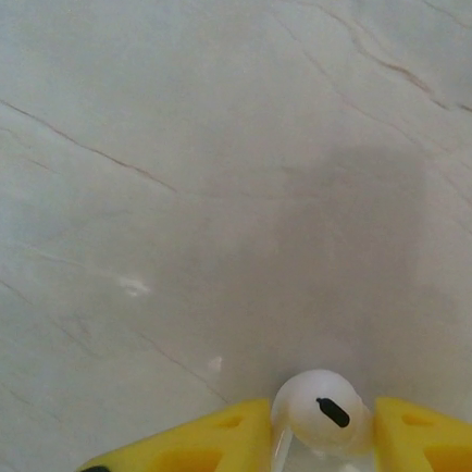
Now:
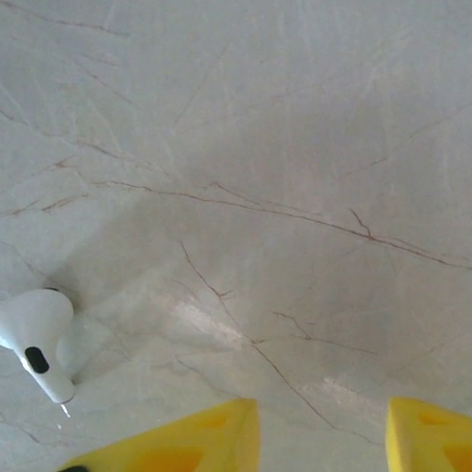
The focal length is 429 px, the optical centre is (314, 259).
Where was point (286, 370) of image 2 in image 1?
out of view
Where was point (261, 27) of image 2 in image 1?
out of view
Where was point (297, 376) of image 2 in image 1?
out of view
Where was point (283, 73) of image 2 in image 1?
out of view
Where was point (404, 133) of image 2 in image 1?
out of view
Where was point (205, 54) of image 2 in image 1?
out of view
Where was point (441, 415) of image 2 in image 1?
on the gripper
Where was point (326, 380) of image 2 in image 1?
out of view
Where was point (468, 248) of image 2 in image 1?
out of view
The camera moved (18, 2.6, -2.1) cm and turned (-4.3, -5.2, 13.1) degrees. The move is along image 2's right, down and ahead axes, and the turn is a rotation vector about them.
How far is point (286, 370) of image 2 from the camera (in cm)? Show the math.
Same point in image 1: out of view, so can't triangulate
Depth by eye ≈ 10.8 cm
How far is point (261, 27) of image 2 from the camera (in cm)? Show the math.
Same point in image 1: out of view, so can't triangulate
Depth by eye ≈ 8.9 cm
